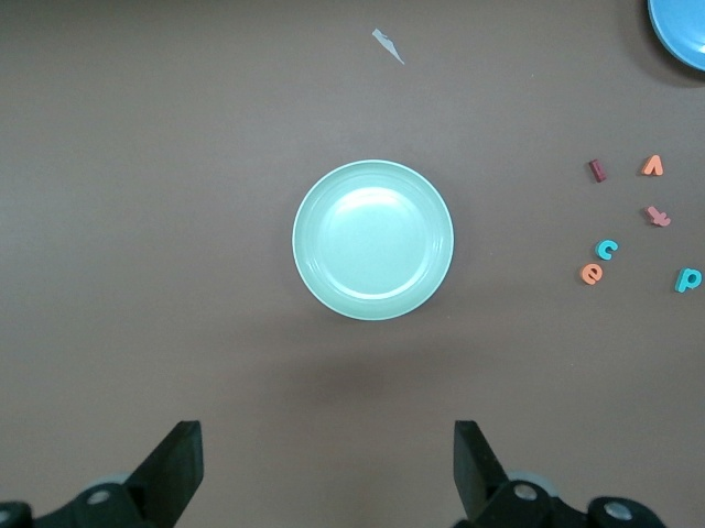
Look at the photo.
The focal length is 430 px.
Is the point at (585, 449) out past 0.86 meters from the camera?
no
how far is it the point at (98, 138) to the point at (274, 282)
I need it in meters.
0.289
how far away is the point at (235, 218) from the camera in this shot
I need it in meters.
0.546
I'd like the distance from the camera to the point at (495, 122). I need it in meters.
0.528
How long would a straight line from the point at (235, 218) to the point at (217, 279) be in meters?
0.084
So how far away from us is the point at (274, 282) in this picture in meters?
0.555
Quick one: depth of the point at (153, 175) in meters?
0.542
